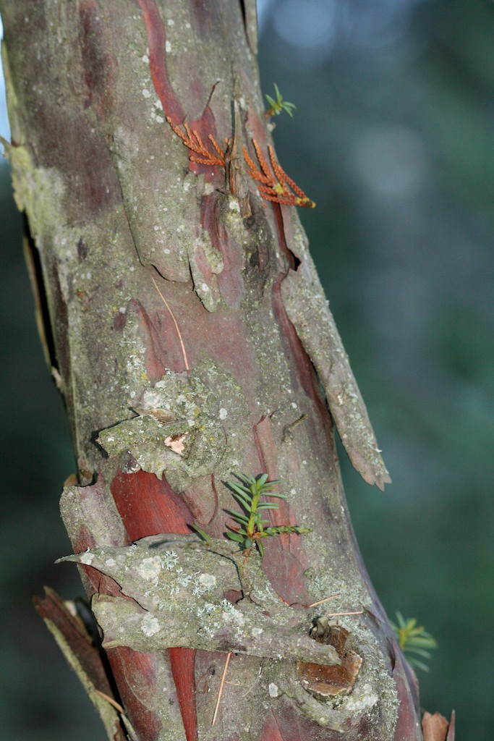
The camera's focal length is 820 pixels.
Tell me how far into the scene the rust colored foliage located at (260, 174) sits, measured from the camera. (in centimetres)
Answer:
36.1 centimetres
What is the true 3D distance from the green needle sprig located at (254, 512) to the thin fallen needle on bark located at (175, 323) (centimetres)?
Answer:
8.5 centimetres
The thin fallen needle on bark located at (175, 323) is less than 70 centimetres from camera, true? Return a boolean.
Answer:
True
